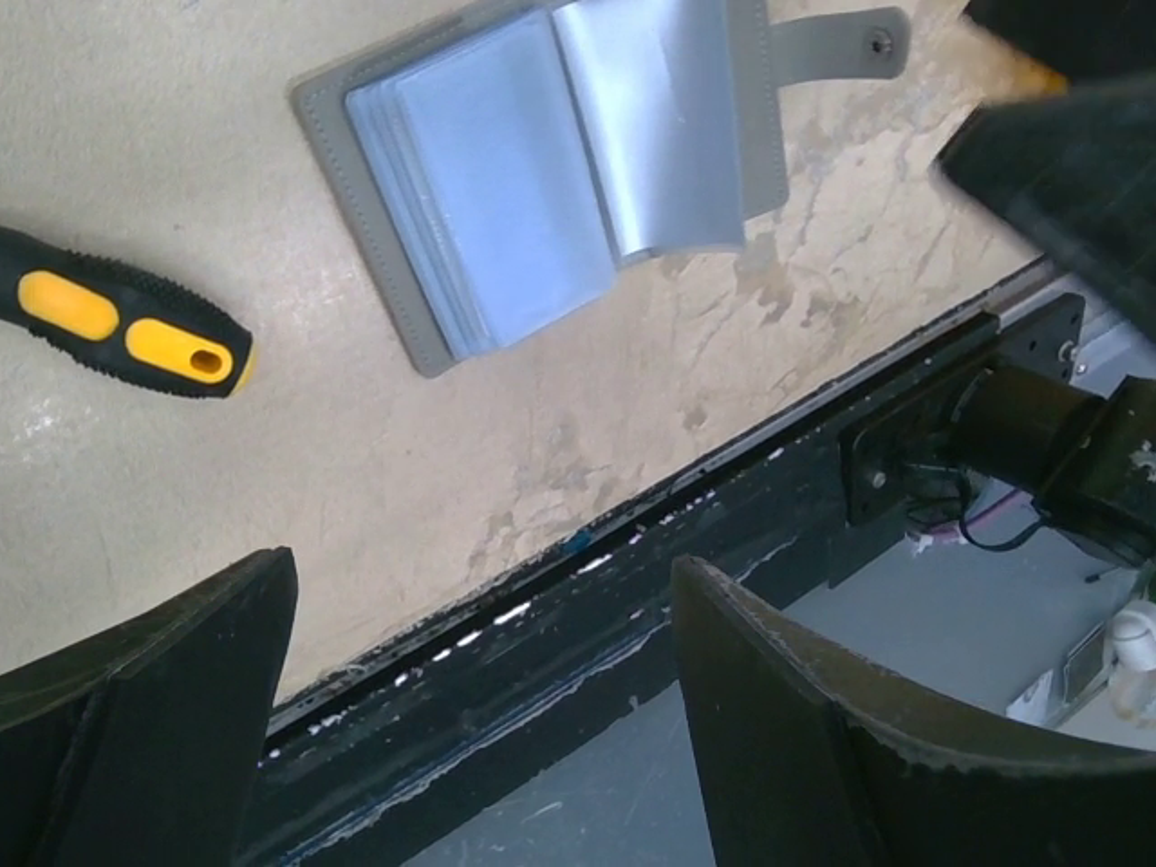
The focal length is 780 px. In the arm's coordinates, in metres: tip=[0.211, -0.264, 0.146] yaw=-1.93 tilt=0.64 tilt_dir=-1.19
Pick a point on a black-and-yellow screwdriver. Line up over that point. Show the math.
Black-and-yellow screwdriver: at (139, 329)
Going straight down, the gripper lands at: (296, 361)
Offset right in the image ≈ -0.046 m
Offset up in the image ≈ 0.025 m
Image right, in the arm's axes = (cos(yaw), sin(yaw)) = (cos(-1.93), sin(-1.93)) = (-0.352, -0.936)
Image up, in the arm's axes = (-sin(yaw), cos(yaw)) = (0.936, -0.352)
Move = offset right × image right + offset up × image up = -0.046 × (-0.352, -0.936) + 0.025 × (0.936, -0.352) = (0.040, 0.034) m
Goal = tip + move = (0.211, -0.264) + (0.040, 0.034) = (0.251, -0.230) m
Distance to move = √(0.040² + 0.034²) = 0.052 m
Lined up before the move (within 0.02 m)? 0.052 ≥ 0.02, so no
